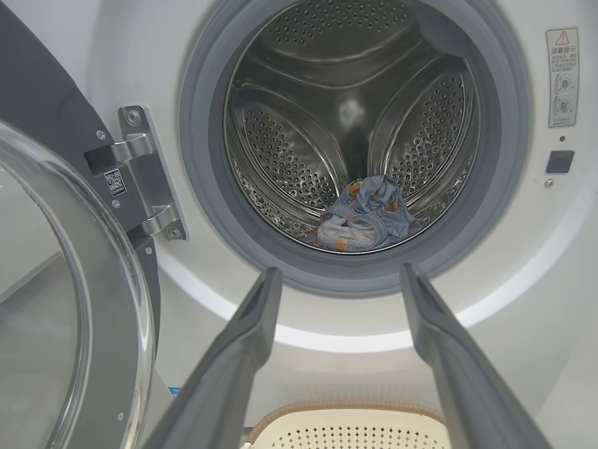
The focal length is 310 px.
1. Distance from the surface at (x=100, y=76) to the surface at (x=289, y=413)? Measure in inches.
17.2 in.
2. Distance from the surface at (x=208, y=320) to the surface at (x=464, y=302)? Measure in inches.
11.8 in.
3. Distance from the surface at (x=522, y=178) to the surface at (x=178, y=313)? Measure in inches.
15.5 in.
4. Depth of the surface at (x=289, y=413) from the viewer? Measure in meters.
0.415 m.
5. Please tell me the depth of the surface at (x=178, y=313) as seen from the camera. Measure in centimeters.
37.5 cm.
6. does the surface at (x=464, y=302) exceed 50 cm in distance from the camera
No.
